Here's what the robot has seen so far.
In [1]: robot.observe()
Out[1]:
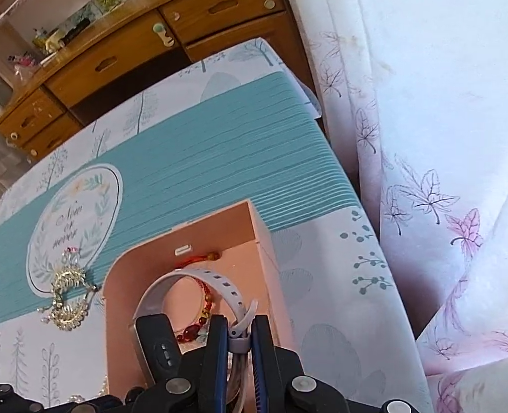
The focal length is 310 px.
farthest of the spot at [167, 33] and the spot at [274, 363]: the spot at [167, 33]
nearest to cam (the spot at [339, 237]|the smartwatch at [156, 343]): the smartwatch at [156, 343]
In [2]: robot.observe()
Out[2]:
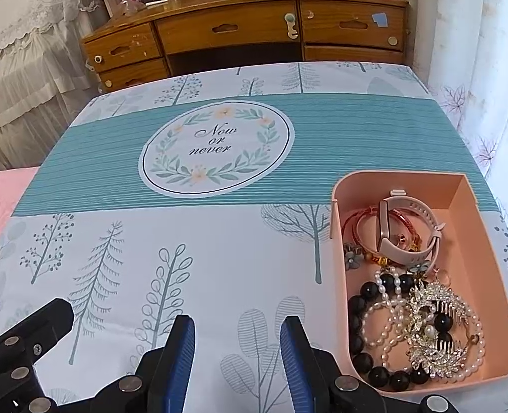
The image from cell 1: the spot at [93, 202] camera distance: 375 millimetres
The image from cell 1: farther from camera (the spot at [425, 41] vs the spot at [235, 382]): the spot at [425, 41]
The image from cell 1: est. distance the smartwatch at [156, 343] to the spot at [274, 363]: 85 millimetres
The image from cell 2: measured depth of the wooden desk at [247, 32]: 917 millimetres
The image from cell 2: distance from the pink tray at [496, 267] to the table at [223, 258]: 230 millimetres
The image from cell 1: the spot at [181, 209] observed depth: 307 millimetres
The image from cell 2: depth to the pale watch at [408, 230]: 255 millimetres
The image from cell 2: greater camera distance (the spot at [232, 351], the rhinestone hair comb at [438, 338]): the spot at [232, 351]
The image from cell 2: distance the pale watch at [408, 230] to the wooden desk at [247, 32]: 913 millimetres
